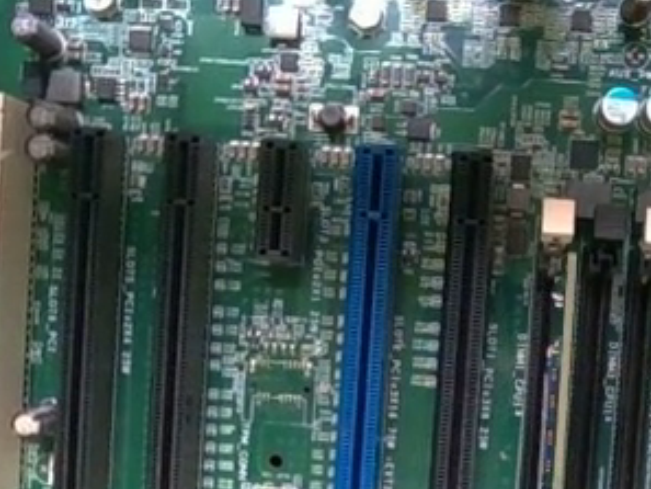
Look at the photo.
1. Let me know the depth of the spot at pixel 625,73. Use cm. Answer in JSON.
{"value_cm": 18.7}
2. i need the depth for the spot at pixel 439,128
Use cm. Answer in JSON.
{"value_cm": 19.3}
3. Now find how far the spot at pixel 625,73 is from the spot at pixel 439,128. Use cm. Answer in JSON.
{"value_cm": 4.3}
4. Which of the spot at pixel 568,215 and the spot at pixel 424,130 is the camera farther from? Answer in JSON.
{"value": "spot at pixel 424,130"}
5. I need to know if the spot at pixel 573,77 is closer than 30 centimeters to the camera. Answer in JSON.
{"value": true}
